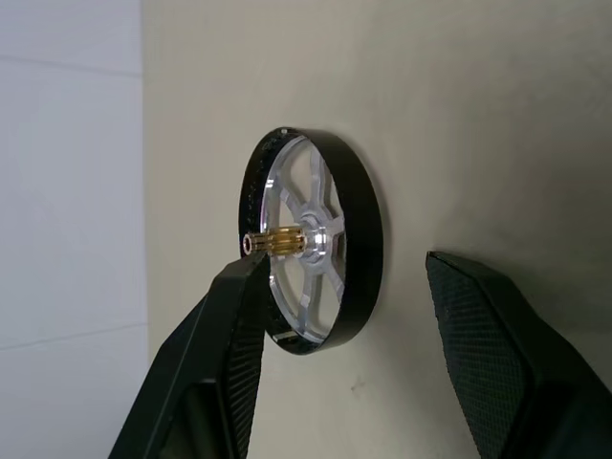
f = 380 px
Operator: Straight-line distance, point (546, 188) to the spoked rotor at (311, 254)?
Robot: About 9.2 centimeters.
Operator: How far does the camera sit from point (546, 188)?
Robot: About 8.2 centimeters.
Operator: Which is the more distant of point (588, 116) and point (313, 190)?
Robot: Point (313, 190).
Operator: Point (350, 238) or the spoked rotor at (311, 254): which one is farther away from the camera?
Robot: The spoked rotor at (311, 254).
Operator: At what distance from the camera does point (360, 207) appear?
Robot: About 12.3 centimeters.
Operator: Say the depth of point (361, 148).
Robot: About 13.3 centimeters.
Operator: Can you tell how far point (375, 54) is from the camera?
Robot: About 12.3 centimeters.
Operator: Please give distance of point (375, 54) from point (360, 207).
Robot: About 5.1 centimeters.
